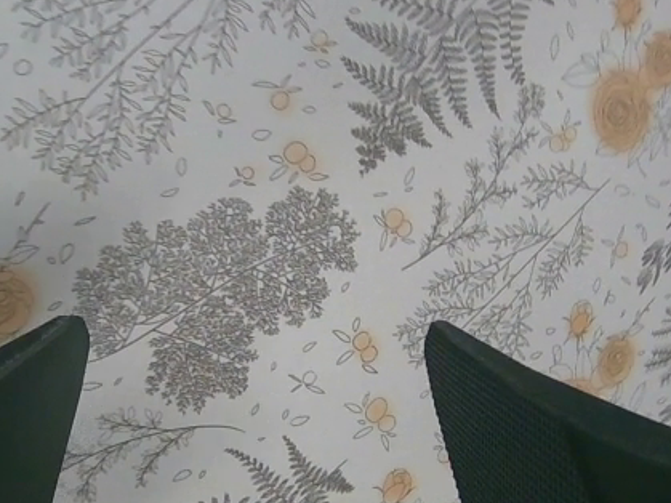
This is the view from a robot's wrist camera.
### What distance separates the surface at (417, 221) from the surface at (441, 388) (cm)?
18.0

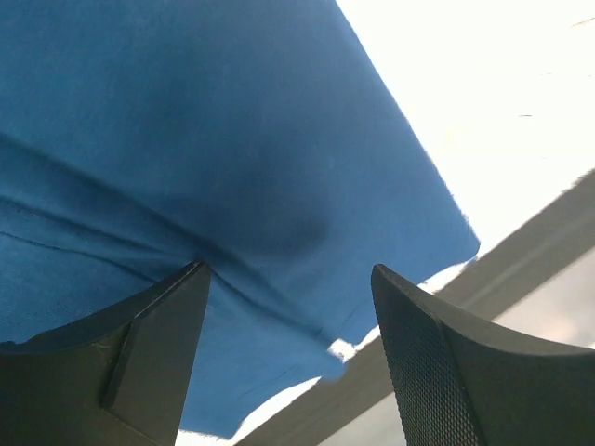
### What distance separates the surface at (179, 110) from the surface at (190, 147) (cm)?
1.3

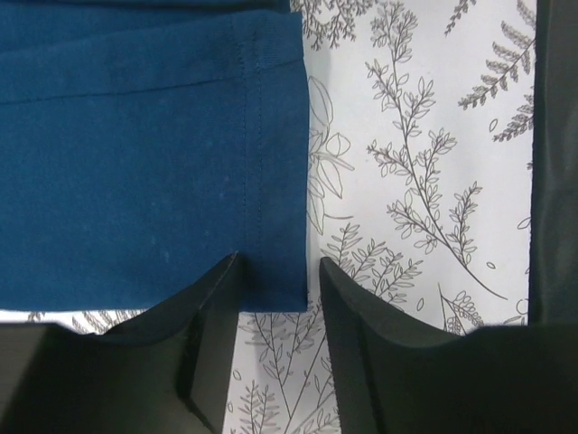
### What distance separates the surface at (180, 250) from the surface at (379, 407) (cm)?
10.9

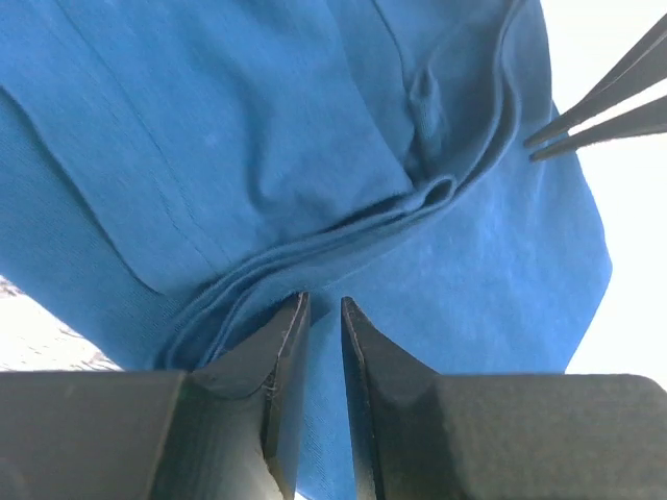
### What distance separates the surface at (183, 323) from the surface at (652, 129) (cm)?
17.8

